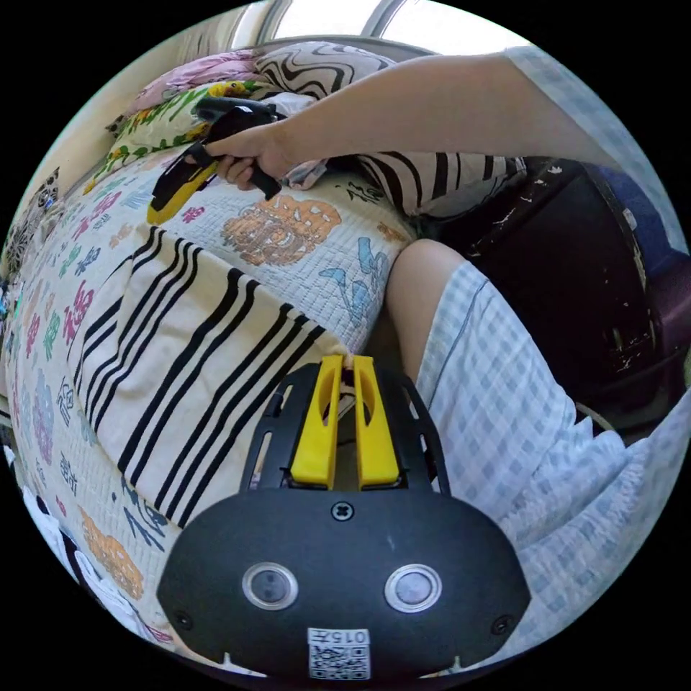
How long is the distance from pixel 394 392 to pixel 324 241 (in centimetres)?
29.8

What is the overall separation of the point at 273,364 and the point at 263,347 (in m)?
0.024

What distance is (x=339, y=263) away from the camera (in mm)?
294

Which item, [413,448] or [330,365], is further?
[330,365]

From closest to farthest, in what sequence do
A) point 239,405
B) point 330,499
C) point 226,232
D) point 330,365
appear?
1. point 330,499
2. point 330,365
3. point 239,405
4. point 226,232

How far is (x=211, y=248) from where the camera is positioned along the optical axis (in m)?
0.251

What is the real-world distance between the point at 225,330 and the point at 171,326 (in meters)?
0.081

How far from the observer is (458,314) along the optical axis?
0.712 ft

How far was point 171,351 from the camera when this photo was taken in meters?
0.194

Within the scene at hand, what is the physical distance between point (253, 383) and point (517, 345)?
0.298 m

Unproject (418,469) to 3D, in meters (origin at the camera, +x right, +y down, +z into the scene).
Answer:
(0.024, 0.041, 0.061)

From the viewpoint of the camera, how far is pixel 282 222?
29.9cm

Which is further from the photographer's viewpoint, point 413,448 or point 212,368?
point 212,368

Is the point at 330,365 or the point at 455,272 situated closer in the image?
the point at 330,365

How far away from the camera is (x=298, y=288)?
261mm

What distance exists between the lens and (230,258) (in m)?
0.251

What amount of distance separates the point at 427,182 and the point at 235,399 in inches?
18.48

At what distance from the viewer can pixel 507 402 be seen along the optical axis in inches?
6.01

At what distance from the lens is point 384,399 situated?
0.090 metres

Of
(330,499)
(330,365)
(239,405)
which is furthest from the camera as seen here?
(239,405)

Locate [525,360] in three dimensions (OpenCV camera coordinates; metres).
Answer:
(0.182, 0.008, 0.163)

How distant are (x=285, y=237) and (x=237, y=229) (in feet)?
0.301

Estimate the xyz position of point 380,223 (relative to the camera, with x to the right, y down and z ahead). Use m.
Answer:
(0.063, -0.265, 0.362)
